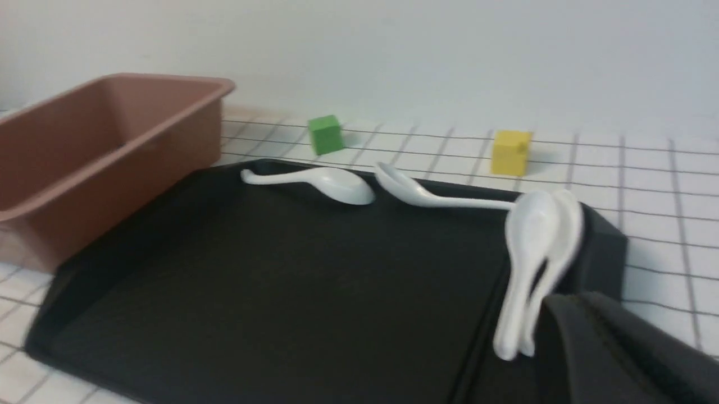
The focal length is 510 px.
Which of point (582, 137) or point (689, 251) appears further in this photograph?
point (582, 137)

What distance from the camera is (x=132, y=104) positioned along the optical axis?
0.647 meters

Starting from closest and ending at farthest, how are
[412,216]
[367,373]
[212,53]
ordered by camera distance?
[367,373] < [412,216] < [212,53]

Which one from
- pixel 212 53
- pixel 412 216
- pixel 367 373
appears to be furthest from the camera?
pixel 212 53

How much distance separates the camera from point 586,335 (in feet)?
0.301

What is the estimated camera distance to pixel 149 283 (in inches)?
17.10

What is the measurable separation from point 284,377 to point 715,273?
0.316 meters

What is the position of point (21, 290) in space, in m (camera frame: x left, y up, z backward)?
(0.296, -0.075, -0.447)

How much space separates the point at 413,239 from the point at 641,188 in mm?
217

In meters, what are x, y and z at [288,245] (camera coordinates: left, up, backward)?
(0.064, -0.036, -0.455)

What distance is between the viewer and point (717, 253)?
0.387 m

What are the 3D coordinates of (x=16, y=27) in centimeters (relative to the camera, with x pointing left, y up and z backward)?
(52.6, 27.4, -77.9)

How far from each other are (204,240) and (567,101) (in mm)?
402

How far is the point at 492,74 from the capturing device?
0.561m

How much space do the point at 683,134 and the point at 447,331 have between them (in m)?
0.362

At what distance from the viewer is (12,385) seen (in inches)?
14.17

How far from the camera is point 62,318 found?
1.310 ft

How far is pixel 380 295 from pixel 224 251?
0.517ft

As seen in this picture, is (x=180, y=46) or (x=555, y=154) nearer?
(x=555, y=154)

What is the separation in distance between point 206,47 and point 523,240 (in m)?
0.495

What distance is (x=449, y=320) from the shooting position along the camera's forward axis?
36.2cm

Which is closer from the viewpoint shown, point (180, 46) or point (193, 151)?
point (193, 151)

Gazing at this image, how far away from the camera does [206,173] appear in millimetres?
545
